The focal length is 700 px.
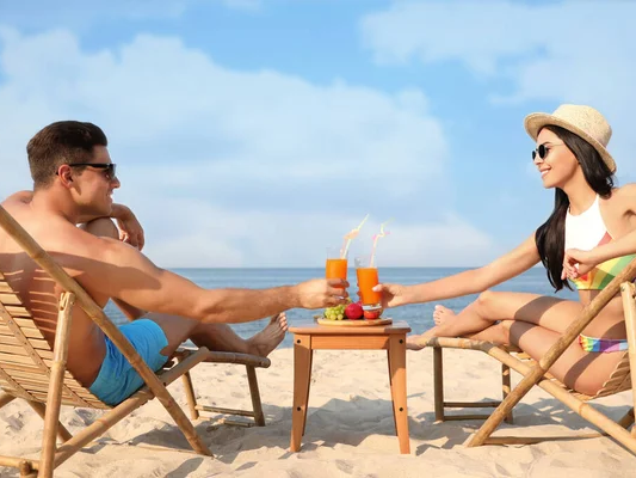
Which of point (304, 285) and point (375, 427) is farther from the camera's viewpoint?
point (375, 427)

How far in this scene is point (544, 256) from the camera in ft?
12.4

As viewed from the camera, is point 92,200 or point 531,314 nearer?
point 92,200

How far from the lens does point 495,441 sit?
355 centimetres

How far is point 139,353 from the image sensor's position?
3207 millimetres

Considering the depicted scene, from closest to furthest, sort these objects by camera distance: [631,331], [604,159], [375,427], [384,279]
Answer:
[631,331] < [604,159] < [375,427] < [384,279]

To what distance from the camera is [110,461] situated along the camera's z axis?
11.1ft

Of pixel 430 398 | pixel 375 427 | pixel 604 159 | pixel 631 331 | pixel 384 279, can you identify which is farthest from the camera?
pixel 384 279

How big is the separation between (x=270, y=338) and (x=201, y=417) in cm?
87

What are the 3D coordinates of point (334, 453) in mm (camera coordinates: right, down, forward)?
(87, 1118, 3644)

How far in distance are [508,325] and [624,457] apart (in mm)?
863

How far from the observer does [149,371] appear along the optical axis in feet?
9.86

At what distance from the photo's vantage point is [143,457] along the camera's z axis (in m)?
3.43

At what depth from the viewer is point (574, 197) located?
357cm

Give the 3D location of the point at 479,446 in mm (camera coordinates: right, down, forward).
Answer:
(818, 1051, 3534)

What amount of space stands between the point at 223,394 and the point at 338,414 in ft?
4.14

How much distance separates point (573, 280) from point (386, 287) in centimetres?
101

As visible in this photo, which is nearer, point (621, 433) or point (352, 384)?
point (621, 433)

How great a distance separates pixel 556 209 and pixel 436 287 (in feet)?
2.61

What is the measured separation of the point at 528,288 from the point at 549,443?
32.1 metres

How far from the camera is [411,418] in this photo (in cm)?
461

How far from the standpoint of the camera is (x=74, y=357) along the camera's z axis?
2.94 meters

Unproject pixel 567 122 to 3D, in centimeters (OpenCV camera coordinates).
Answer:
(124, -58, 346)
